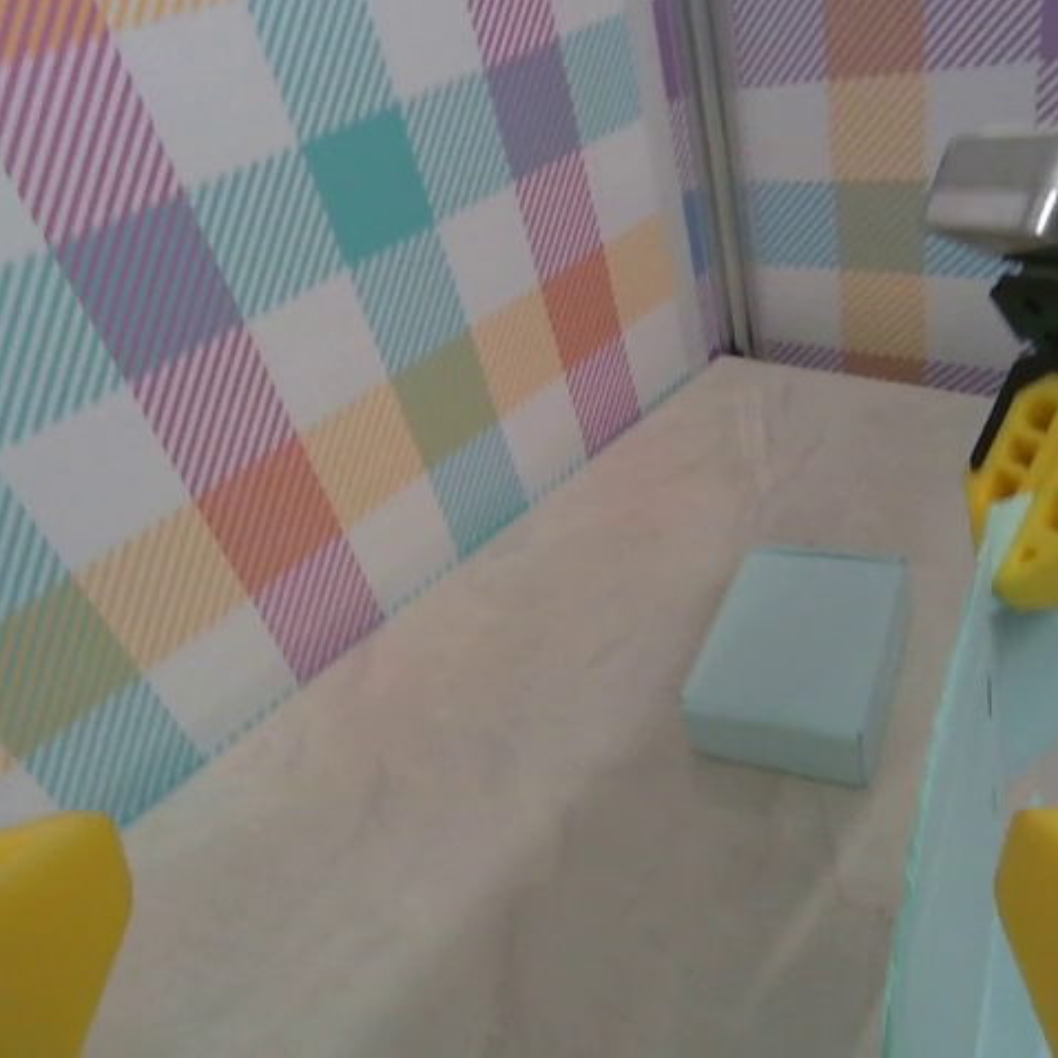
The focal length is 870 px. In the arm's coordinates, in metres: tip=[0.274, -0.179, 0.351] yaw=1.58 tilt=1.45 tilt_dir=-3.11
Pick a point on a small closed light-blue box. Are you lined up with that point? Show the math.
Small closed light-blue box: at (800, 660)
Where the gripper would land if it went straight down: below the picture
Gap right in the picture: about 0.077 m
Gap up in the picture: about 0.321 m
Picture right, in the arm's axes = (cos(yaw), sin(yaw)) = (cos(1.58), sin(1.58)) = (-0.009, 1.000)
Picture up, in the arm's axes = (-sin(yaw), cos(yaw)) = (-1.000, -0.009)
Move = gap right * picture right + gap up * picture up = 0.077 * (-0.009, 1.000) + 0.321 * (-1.000, -0.009) = (-0.322, 0.074) m
Target = tip + move = (0.274, -0.179) + (-0.322, 0.074) = (-0.048, -0.105) m
Distance to move = sqrt((-0.322)^2 + 0.074^2) = 0.330 m
Lined up (within 0.02 m)? 0.330 >= 0.02, so no
